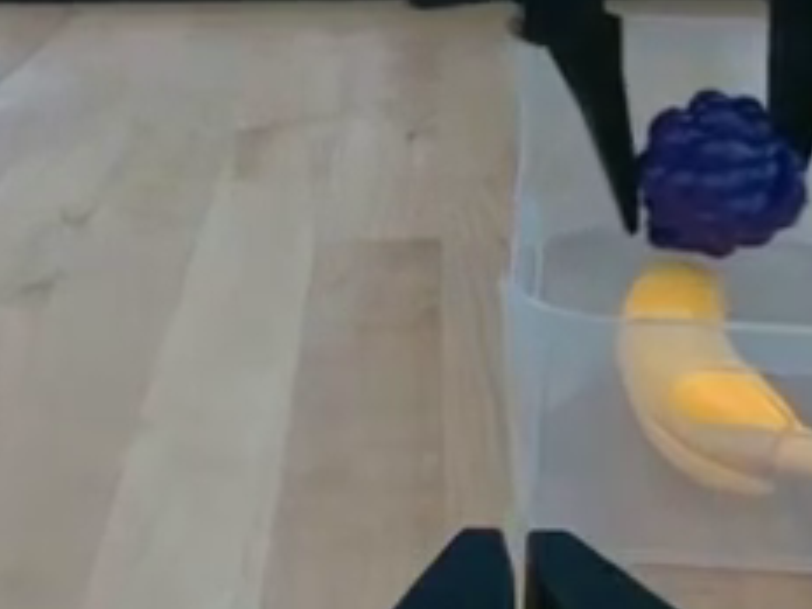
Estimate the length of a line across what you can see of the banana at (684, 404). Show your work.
True size: about 2.9 cm
Opposite edges: (646, 431), (745, 364)
Size in the image = sqrt((745 - 646)^2 + (431 - 364)^2) = 120 px
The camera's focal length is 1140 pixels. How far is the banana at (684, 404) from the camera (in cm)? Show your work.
Distance = focal length * true size / size in the image = 1140 * 2.9 / 120 = 27.6 cm
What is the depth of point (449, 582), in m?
0.09
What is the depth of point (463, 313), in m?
0.39
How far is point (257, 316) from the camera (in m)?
0.39
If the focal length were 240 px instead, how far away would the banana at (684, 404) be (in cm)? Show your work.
Distance = focal length * true size / size in the image = 240 * 2.9 / 120 = 5.8 cm
